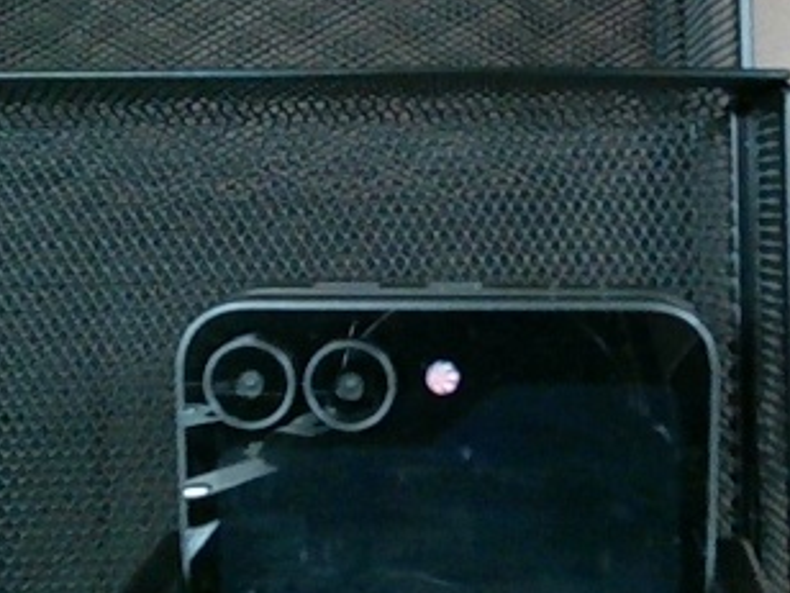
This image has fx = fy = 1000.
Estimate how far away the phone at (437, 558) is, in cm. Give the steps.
Physical span ≈ 7.6 cm
Edges: (185, 558), (709, 558)
Span in pixels = 709 - 185 = 524 px
Distance = focal length * physical span / span in pixels = 1000 * 7.6 / 524 = 14.5 cm
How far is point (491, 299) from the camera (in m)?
0.14
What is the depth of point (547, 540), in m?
0.14
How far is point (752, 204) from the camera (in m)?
0.23
